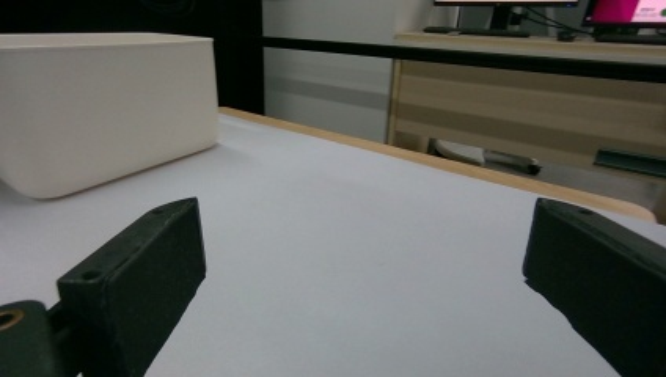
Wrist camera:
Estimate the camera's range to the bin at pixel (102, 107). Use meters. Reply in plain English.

The distance between the lens and the bin at pixel (102, 107) is 0.353 m.

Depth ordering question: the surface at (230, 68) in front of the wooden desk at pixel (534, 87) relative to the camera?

No.

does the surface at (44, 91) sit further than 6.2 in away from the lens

Yes.

